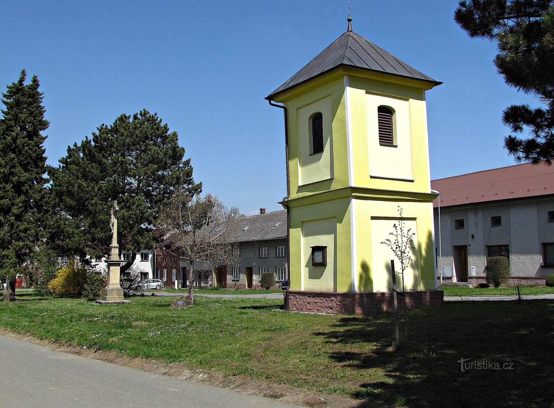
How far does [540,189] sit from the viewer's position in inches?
1289

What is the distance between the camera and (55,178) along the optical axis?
35.4 metres

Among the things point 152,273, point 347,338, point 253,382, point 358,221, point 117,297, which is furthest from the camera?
point 152,273

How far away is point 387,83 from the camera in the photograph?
16467mm

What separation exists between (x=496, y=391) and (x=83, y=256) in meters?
33.9

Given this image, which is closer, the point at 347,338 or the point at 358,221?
the point at 347,338

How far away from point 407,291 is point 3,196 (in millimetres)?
25825

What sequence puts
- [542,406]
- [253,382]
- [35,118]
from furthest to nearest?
[35,118] → [253,382] → [542,406]

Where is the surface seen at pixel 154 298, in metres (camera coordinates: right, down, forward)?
(-7.94, 6.13, 31.87)

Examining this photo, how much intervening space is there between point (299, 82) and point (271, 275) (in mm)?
31075

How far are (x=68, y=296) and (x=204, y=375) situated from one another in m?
28.7

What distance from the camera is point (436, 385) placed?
6.80 meters

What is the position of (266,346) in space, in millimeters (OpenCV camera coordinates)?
(-219, 3066, 10545)

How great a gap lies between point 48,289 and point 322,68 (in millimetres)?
29783

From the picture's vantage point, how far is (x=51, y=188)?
116 ft

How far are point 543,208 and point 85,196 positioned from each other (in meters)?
31.4

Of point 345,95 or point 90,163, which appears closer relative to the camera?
point 345,95

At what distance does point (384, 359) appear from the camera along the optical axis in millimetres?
8411

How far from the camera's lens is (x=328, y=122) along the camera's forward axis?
16.2 m

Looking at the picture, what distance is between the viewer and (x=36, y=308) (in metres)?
22.3

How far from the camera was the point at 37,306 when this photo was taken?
23768 mm

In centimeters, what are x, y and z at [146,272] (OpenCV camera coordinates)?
(-1488, 779, 5578)
